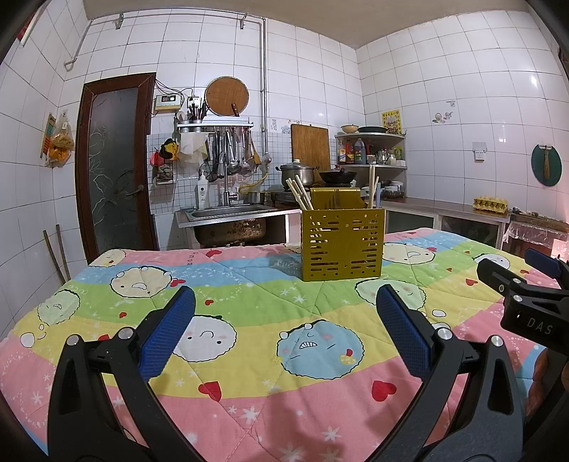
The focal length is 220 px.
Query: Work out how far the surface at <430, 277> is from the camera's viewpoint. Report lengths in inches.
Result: Approximately 13.0 inches.
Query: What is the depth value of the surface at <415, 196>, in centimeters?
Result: About 193.7 centimeters from the camera.
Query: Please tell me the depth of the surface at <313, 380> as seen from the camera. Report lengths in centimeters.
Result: 16.9 centimeters from the camera.
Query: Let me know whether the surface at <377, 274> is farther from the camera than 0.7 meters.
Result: No
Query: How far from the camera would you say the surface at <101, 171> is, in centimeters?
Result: Maybe 115.9 centimeters.
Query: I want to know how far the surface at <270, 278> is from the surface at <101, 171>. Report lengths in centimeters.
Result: Approximately 160.0 centimeters.
